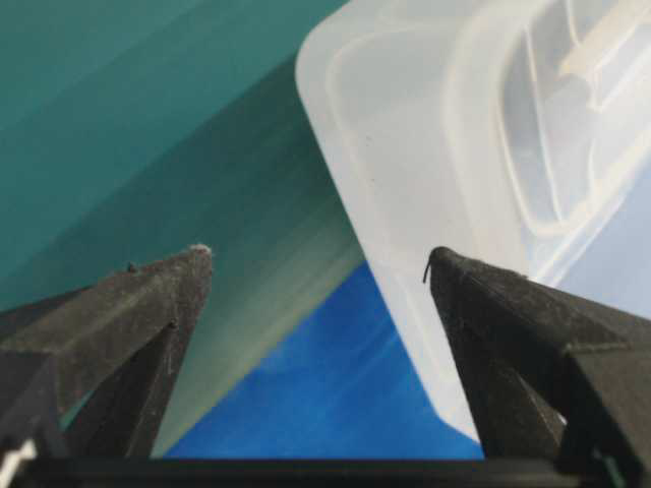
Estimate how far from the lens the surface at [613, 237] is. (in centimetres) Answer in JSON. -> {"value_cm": 36.1}
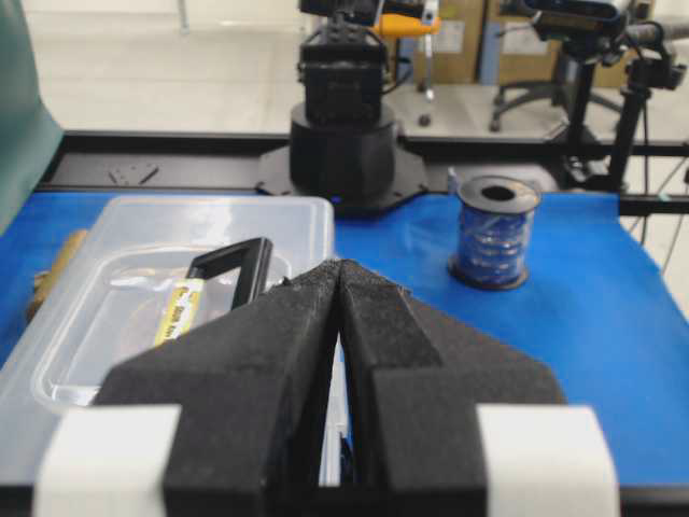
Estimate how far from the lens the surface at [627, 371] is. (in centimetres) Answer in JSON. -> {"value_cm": 9.4}
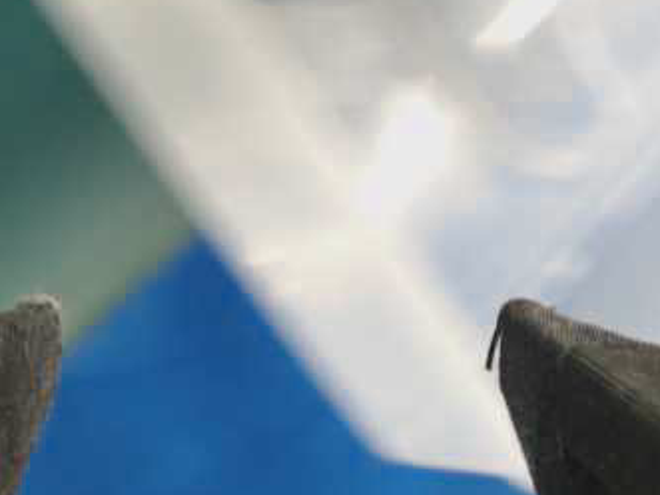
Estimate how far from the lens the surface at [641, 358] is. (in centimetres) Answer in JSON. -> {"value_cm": 13.5}
